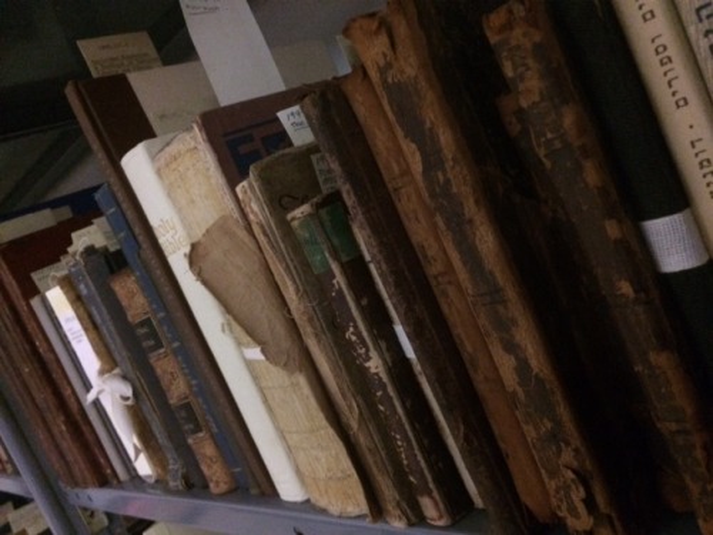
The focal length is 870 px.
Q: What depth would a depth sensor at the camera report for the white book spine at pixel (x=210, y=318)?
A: Depth: 633 mm.
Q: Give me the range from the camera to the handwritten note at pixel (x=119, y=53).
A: About 794 mm.
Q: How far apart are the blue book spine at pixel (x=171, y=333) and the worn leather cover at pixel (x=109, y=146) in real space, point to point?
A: They're about 152 mm apart.
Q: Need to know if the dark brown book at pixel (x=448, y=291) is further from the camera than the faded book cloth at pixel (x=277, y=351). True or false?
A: False
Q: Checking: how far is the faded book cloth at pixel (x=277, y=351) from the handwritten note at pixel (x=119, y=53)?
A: Close to 370 mm.
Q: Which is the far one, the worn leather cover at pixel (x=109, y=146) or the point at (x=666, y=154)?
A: The more distant is the worn leather cover at pixel (x=109, y=146).
